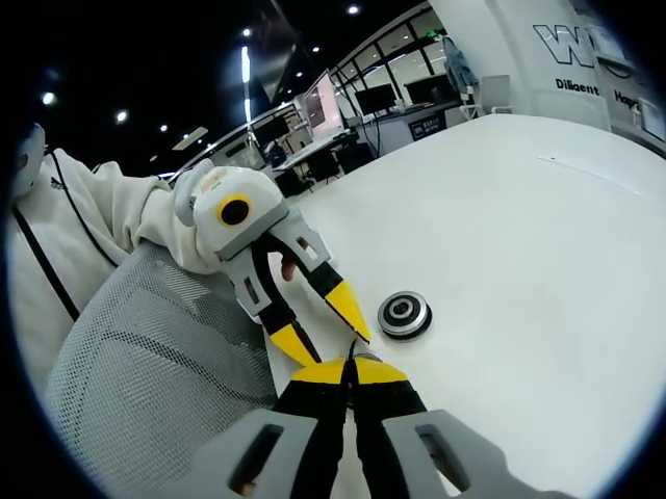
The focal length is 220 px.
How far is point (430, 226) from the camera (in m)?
0.273
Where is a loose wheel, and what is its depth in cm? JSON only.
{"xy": [405, 315], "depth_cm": 16.3}
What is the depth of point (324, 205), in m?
0.503
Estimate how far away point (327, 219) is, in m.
0.427
